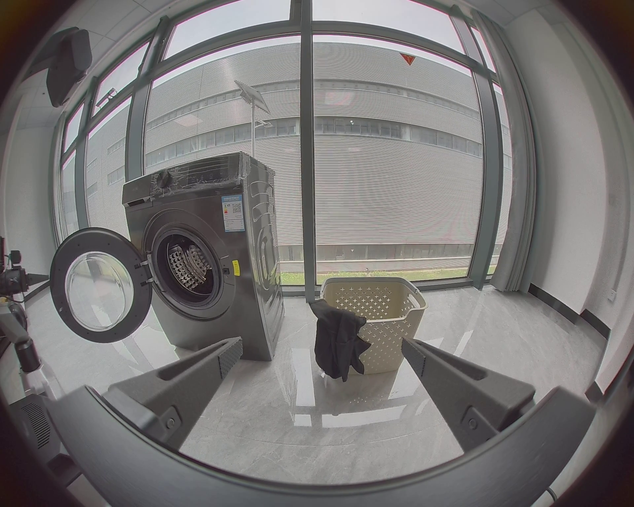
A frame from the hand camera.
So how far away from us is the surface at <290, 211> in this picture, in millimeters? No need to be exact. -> 1107
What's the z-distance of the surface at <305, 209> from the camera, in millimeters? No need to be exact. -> 990
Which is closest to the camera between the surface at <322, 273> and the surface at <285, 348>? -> surface at <285, 348>
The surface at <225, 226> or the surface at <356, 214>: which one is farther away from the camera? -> surface at <356, 214>
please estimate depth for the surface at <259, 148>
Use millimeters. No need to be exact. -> 987
